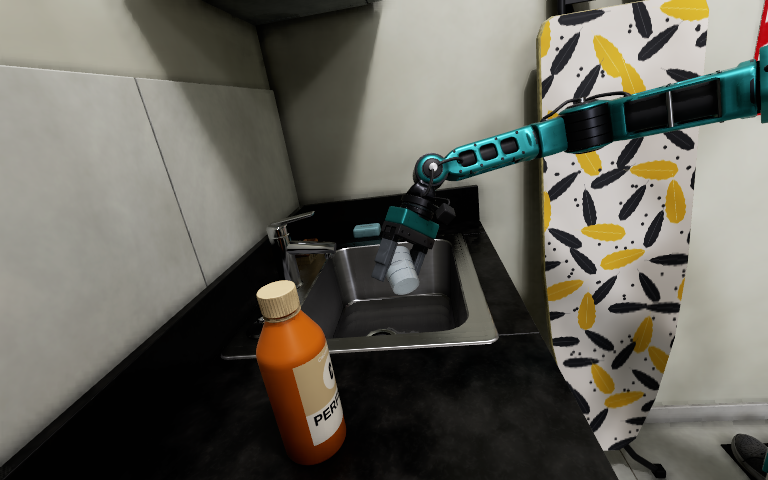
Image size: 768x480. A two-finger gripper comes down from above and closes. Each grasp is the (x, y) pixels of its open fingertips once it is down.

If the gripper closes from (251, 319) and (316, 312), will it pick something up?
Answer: Yes

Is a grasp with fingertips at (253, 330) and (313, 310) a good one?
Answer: Yes

